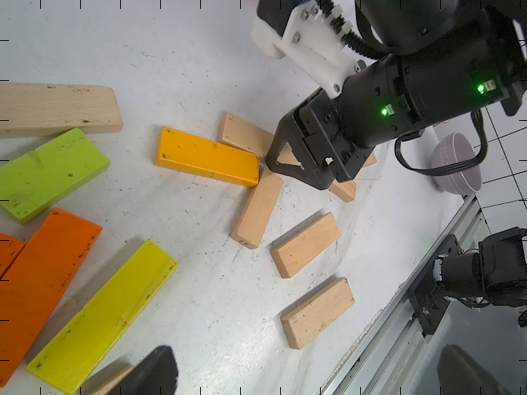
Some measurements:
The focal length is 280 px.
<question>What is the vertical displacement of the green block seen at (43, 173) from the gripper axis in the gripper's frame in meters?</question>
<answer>Up by 0.021 meters</answer>
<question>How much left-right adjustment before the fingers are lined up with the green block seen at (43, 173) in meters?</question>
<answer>Left by 0.160 meters</answer>
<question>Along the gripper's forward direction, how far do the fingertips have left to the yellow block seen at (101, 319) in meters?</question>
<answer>About 0.064 meters</answer>
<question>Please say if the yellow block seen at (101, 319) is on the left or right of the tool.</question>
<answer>Left</answer>
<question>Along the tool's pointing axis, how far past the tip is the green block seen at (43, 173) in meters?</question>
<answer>About 0.102 meters</answer>
